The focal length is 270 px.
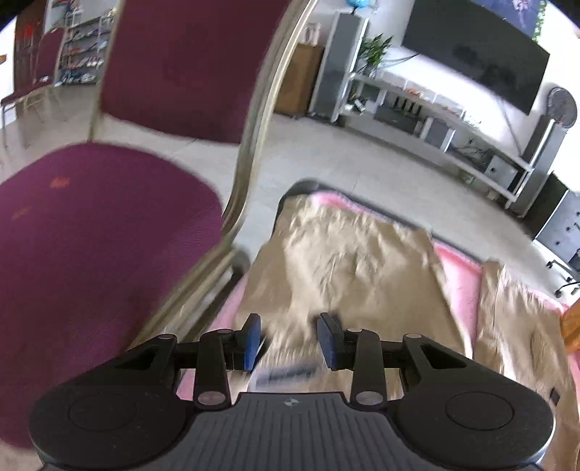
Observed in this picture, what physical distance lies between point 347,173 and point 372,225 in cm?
115.5

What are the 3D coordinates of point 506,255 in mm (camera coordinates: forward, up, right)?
(1276, 7, 1297)

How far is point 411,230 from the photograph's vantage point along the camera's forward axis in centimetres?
39.3

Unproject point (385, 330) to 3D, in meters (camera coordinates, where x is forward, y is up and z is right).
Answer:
(0.255, -0.074, 0.092)

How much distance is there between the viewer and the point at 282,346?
0.22 metres

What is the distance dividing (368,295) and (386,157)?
1.78m

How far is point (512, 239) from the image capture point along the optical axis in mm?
1463

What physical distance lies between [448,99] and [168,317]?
226.4 cm

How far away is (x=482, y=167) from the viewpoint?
172.1cm

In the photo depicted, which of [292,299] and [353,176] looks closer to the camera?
[292,299]

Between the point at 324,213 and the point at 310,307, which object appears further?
the point at 324,213

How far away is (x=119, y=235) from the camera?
0.795 ft

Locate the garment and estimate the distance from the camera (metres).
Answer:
(355,261), 0.320 metres

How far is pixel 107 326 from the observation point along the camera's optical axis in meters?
0.17

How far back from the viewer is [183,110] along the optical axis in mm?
325

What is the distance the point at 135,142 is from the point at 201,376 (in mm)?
1712

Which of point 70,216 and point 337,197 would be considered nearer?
point 70,216

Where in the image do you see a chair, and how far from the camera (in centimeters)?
(91, 236), 22.9 centimeters

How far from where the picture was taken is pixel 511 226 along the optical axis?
1.61 m
